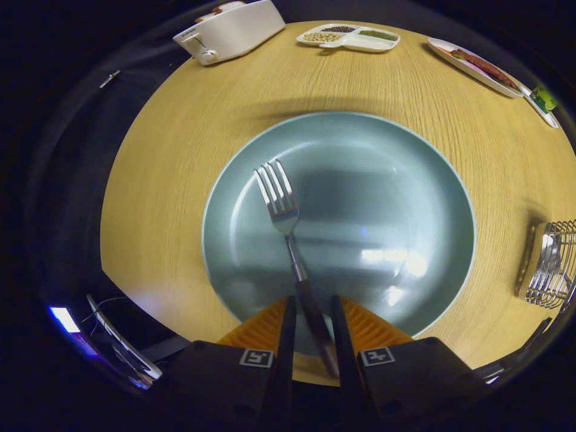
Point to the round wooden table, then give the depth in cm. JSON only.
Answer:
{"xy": [165, 179], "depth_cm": 21.3}

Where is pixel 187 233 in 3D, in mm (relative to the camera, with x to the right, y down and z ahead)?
(-106, 19, 187)

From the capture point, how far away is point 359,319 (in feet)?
0.317

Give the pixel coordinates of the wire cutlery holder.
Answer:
(561,264)

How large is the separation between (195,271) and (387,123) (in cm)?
22.6

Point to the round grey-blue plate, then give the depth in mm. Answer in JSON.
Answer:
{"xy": [405, 179], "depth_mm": 126}

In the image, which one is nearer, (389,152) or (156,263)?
(389,152)

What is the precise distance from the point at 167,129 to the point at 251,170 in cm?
22.0

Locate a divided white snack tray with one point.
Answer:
(348, 36)

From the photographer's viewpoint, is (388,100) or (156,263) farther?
(156,263)

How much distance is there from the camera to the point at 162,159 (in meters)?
0.225

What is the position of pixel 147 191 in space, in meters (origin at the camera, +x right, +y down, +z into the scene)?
(-0.200, -0.042, 0.224)

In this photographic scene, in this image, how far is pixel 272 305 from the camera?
125 mm

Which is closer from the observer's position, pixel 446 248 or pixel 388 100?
pixel 446 248

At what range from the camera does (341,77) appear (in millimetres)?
164

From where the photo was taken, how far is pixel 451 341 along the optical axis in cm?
9.4

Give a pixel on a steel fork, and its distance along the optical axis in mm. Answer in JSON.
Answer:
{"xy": [284, 210], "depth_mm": 150}

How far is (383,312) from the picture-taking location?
11.9cm

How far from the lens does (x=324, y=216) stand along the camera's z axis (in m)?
0.143

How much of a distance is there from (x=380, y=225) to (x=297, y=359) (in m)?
0.163

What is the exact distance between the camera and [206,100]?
22.3cm

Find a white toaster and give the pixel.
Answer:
(231, 30)

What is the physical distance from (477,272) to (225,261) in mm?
216
